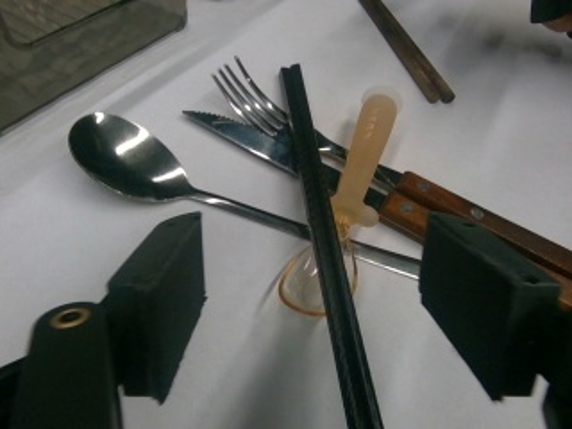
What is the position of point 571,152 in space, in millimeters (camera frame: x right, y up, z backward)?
(168, 36, -231)

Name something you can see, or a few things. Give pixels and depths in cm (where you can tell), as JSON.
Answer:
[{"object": "fork", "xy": [252, 99], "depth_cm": 20.5}, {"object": "black chopsticks", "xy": [320, 222], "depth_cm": 15.1}, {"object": "wood-handled knife", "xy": [454, 210]}, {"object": "spoon", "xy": [124, 161], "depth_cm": 15.7}]

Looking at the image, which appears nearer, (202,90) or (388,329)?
(388,329)

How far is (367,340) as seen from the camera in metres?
0.144

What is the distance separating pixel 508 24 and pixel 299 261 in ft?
0.997

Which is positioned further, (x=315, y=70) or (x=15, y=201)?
(x=315, y=70)

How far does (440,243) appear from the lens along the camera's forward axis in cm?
8.9

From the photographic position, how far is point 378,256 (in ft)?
0.541

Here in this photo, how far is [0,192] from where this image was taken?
15.6 cm

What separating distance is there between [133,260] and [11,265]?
0.096 m

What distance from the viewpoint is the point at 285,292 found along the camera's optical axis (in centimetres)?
15.0

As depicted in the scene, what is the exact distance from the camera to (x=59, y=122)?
0.601 feet

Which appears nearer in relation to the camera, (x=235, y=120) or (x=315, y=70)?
(x=235, y=120)

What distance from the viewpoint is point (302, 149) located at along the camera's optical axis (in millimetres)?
183

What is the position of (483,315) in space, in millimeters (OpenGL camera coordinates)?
(38, -19, -74)

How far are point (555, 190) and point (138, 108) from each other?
0.224 meters

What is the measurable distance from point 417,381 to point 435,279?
6.5cm

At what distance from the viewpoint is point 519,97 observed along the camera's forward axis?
25.9 cm
